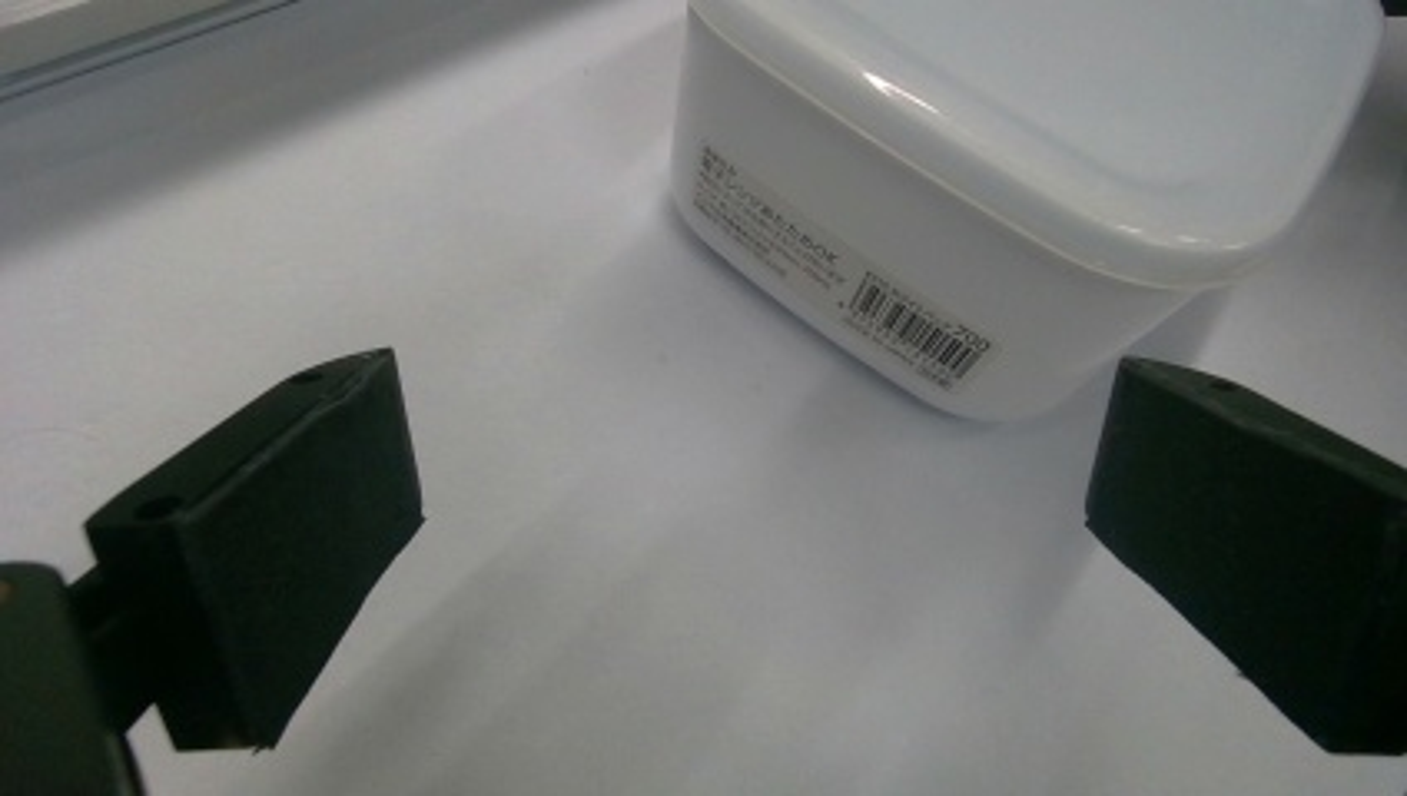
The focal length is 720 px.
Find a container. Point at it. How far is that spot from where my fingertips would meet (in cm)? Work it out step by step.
Where the fingertips would meet: pixel (768, 411), depth ≈ 11.2 cm
Container: pixel (983, 174), depth ≈ 10.6 cm
Ahead = object depth - fingertip depth = 10.6 - 11.2 = -0.6 cm
Right of the fingertips ≈ 3.1 cm
Down from the fingertips ≈ -3.5 cm
Straight-line distance = sqrt(ahead^2 + right^2 + down^2) = sqrt((-0.6)^2 + 3.1^2 + (-3.5)^2) = 4.7 cm
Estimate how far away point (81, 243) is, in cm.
14.6
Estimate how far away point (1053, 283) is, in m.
0.114
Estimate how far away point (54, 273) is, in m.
0.142
